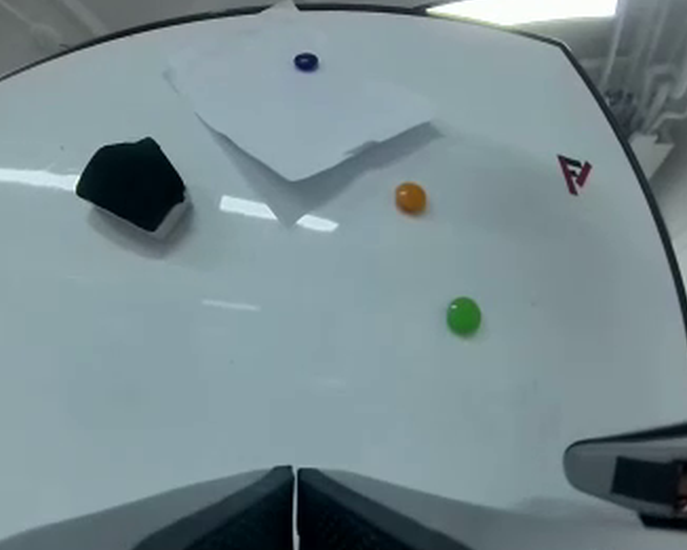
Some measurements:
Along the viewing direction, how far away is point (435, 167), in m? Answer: About 0.331 m.
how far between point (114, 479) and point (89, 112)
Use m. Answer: Roughly 0.446 m in a straight line.
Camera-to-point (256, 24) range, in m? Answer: Around 0.408 m.
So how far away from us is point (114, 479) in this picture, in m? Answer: Around 0.190 m.
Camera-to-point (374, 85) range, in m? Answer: 0.364 m from the camera.
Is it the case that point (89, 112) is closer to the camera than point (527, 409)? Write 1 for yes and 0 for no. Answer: 0
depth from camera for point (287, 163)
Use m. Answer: I'd estimate 0.280 m.
